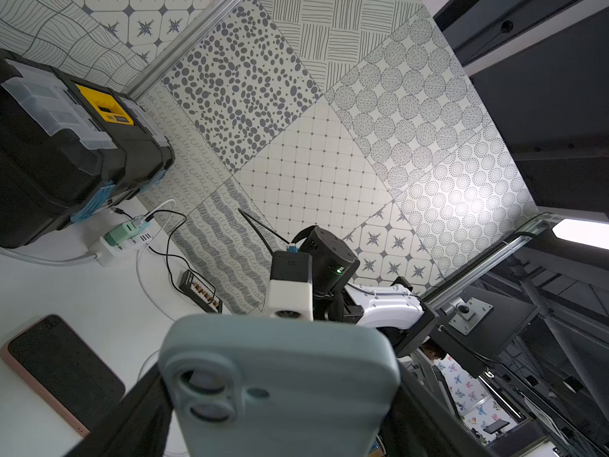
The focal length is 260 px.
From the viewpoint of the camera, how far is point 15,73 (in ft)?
0.848

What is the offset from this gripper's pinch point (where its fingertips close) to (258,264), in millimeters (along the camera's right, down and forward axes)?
(-135, 55, 677)

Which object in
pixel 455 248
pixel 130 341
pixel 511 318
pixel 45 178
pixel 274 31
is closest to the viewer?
pixel 45 178

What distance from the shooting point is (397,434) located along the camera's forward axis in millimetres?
84

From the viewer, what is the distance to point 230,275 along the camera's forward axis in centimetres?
77.1

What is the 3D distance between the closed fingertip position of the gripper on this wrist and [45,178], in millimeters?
372

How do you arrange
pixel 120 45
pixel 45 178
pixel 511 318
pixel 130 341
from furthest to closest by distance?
pixel 511 318
pixel 120 45
pixel 130 341
pixel 45 178

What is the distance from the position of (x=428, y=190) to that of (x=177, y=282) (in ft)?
2.384

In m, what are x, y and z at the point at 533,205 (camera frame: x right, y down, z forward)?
(0.668, -0.066, 0.836)

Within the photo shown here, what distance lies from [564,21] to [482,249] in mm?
1756

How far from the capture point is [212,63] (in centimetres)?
66.2

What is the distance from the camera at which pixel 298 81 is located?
2.264ft

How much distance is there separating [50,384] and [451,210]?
92.3 cm

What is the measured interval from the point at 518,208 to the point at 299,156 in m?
0.670

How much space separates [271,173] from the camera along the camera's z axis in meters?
0.726

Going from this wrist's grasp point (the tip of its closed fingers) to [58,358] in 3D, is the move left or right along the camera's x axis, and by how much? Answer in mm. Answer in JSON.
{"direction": "left", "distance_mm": 285}

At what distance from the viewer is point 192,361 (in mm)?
64

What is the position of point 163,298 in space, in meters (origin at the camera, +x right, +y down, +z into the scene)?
(-0.304, 0.139, 0.519)

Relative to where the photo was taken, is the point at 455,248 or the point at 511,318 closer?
the point at 511,318

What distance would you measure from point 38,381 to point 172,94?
2.155ft

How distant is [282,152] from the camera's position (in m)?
0.719

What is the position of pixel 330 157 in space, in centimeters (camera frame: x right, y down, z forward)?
(6.8, -18.9, 73.4)

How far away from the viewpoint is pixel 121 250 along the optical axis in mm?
456

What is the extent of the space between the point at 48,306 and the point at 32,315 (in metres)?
0.022

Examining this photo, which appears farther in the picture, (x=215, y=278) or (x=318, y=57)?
(x=215, y=278)

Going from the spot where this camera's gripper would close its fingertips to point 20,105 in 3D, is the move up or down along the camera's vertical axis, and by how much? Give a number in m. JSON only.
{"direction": "up", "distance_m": 0.182}

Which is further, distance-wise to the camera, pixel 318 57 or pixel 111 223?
pixel 318 57
